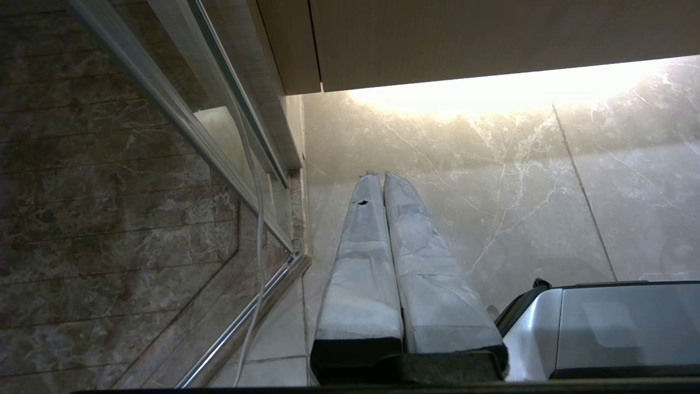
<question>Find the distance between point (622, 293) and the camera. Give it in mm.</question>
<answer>417</answer>
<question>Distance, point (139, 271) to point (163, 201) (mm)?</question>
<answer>142</answer>
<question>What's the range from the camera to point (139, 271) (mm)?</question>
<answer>651</answer>
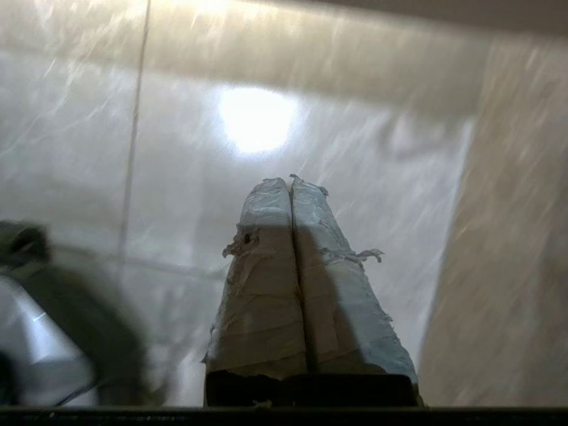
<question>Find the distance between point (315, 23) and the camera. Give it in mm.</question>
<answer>595</answer>
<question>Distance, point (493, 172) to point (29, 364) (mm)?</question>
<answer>659</answer>
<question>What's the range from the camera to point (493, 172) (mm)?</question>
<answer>565</answer>
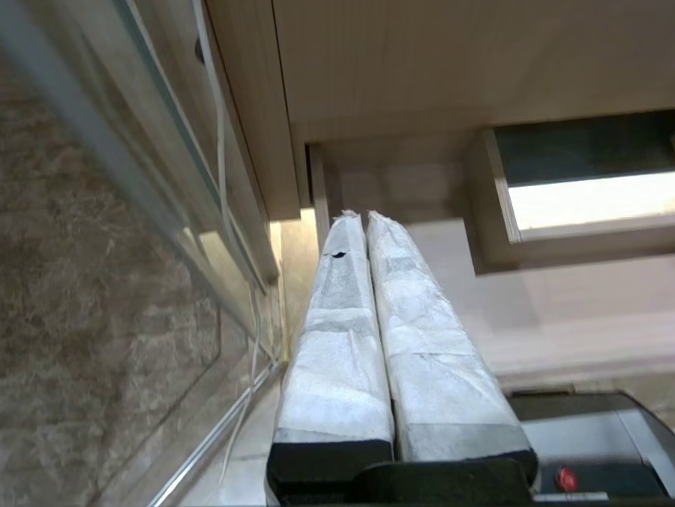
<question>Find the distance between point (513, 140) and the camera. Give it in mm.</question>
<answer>887</answer>
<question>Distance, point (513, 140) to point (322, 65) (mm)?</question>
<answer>497</answer>
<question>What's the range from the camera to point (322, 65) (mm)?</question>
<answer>520</answer>
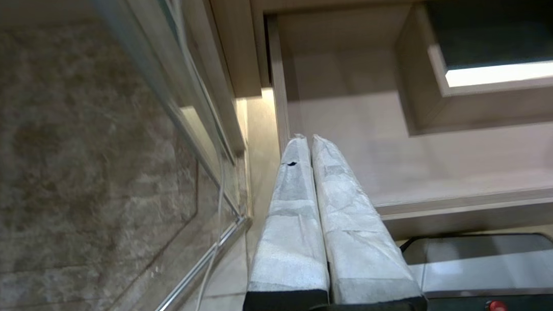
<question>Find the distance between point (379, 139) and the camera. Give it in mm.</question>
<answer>624</answer>
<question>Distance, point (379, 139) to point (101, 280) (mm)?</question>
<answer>694</answer>
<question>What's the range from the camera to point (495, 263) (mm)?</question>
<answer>543</answer>
